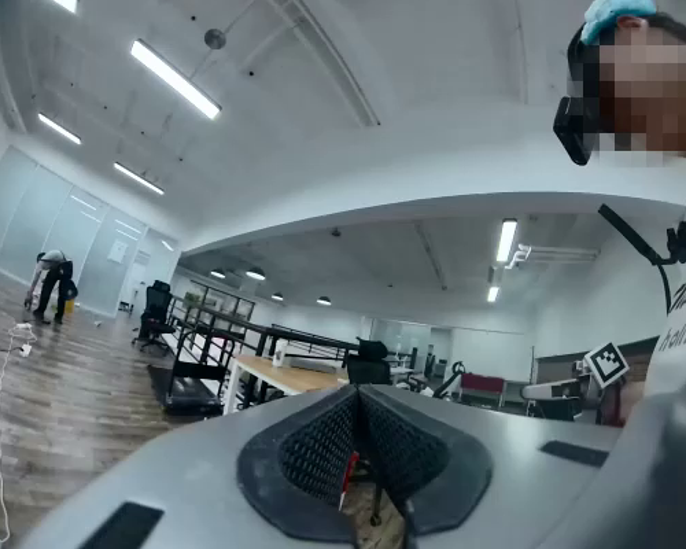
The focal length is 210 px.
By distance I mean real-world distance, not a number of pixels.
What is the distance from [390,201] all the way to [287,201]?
146.6 centimetres

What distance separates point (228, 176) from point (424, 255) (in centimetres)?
461.8

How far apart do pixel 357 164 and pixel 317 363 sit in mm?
1992

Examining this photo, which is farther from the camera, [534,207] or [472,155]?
[472,155]

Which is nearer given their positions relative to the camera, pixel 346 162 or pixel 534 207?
pixel 534 207

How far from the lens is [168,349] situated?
9.404 feet

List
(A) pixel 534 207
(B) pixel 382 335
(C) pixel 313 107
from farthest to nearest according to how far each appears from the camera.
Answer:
(B) pixel 382 335 → (C) pixel 313 107 → (A) pixel 534 207

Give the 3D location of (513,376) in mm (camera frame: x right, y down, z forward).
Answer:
(4450, 2655, 4088)

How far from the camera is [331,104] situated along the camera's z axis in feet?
6.955

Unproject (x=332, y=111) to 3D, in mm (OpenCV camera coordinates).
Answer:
(-143, -2009, 2203)

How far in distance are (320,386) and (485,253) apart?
4.264 metres

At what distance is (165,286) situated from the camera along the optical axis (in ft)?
9.983

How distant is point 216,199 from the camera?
14.767 ft

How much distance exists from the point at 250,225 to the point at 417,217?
7.506 ft

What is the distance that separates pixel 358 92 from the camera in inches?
68.24

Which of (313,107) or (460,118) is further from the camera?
(313,107)

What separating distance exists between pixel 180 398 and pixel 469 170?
2.947m

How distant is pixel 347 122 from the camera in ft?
7.551

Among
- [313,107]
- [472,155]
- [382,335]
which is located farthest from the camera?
[382,335]

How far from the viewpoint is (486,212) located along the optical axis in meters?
1.278

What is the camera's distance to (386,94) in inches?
71.73

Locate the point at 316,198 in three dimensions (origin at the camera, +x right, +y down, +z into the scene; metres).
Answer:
(-0.290, -0.821, 2.162)

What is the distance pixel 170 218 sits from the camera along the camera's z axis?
4.268 metres
